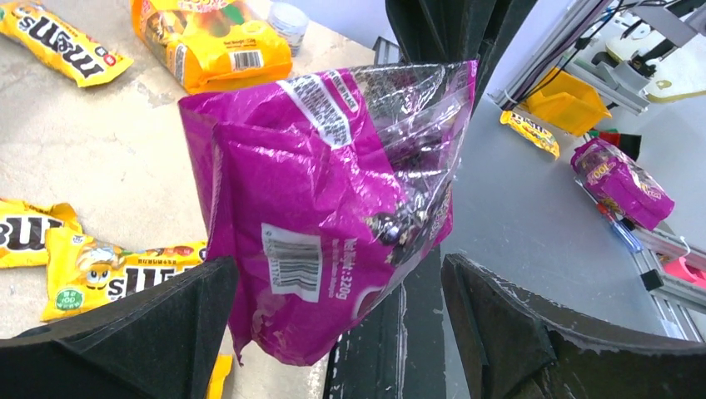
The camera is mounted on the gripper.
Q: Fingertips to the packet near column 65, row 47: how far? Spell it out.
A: forty centimetres
